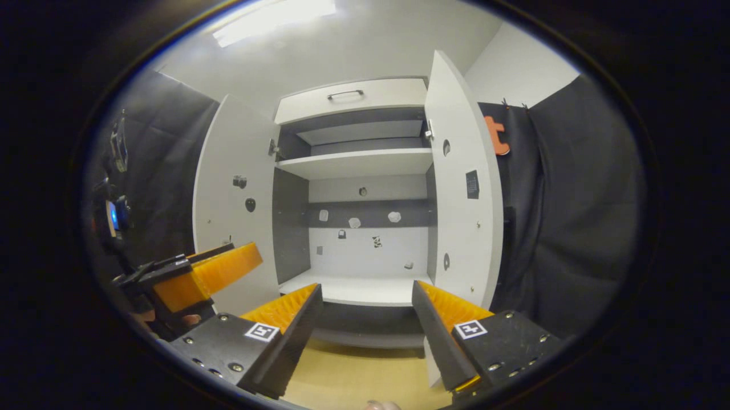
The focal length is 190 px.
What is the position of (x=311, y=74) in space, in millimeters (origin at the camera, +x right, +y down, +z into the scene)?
(-190, -531, 447)

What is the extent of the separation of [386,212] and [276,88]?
70.3 cm

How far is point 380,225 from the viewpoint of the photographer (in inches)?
28.80

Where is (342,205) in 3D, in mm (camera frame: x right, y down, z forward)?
(-98, -20, 764)

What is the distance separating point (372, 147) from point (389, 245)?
18.41 inches

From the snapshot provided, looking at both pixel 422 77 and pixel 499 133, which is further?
pixel 499 133

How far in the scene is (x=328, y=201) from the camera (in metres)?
0.777

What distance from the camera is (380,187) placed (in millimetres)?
739

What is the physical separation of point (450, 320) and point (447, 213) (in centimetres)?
28.9

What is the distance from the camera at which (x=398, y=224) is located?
718 millimetres

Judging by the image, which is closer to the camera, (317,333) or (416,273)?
(317,333)

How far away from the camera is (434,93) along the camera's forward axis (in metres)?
0.296

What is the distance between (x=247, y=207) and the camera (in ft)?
1.360

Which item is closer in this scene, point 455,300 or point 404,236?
point 455,300

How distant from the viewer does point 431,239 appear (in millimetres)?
606

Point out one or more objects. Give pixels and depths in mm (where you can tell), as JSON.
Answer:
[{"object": "floor", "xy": [353, 370]}, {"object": "back panel", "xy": [365, 238], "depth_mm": 739}]

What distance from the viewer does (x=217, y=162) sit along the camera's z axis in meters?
0.301

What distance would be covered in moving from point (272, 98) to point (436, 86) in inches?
20.74
